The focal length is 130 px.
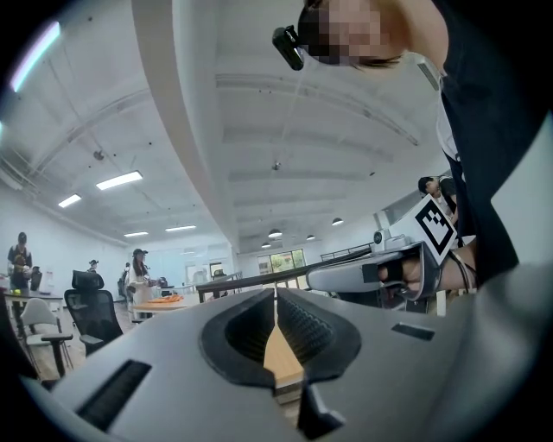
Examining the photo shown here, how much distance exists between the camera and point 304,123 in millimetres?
2550

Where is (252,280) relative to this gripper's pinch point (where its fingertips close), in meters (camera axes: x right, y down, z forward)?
(-0.237, 0.504, 1.061)

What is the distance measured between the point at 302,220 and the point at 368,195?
3.71 m

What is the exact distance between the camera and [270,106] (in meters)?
2.05

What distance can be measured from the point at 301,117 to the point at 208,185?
2436 millimetres

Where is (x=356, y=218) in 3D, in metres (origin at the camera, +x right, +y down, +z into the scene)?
(4.076, -0.145, 6.092)

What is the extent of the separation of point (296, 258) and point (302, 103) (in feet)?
22.84

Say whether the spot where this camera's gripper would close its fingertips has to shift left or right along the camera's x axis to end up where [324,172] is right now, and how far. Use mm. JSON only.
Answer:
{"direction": "right", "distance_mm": 1776}

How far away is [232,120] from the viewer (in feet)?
7.13

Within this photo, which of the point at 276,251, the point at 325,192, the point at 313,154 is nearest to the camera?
the point at 313,154

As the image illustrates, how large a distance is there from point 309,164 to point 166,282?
7310mm

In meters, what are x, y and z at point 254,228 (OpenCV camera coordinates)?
(-1.260, 0.379, 7.291)

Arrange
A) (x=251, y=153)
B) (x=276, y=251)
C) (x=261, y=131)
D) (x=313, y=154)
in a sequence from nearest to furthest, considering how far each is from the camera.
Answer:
(x=261, y=131), (x=251, y=153), (x=313, y=154), (x=276, y=251)

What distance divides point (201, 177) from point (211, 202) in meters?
0.66

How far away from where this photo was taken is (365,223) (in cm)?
586.4

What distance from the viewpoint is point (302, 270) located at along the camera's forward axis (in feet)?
4.10

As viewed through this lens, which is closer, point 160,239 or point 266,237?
point 160,239

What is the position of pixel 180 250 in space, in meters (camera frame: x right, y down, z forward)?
(-4.454, 1.347, 5.157)

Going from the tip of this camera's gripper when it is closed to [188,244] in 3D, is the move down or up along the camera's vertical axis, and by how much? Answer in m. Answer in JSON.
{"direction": "down", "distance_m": 1.035}

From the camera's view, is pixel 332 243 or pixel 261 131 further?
pixel 332 243

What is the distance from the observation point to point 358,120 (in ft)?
8.08

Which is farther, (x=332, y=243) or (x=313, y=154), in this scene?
(x=332, y=243)

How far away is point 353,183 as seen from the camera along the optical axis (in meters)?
5.58

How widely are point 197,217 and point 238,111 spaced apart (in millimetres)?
5307

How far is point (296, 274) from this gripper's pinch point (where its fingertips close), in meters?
1.24

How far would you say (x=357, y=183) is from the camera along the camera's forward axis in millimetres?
5661

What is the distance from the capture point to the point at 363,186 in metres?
5.76
